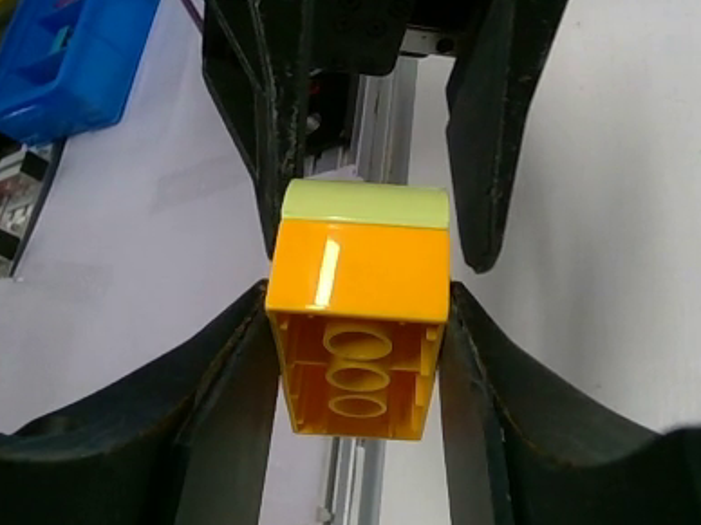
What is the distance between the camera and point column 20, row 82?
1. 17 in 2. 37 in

2.

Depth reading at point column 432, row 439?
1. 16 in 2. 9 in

1.

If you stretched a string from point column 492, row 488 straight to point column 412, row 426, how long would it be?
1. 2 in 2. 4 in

2.

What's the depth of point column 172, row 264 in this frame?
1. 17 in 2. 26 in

2.

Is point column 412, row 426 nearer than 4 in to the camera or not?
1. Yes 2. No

2.

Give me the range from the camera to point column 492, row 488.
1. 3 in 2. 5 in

1.

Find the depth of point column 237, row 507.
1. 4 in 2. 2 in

1.

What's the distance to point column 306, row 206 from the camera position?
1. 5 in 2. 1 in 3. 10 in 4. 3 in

1.

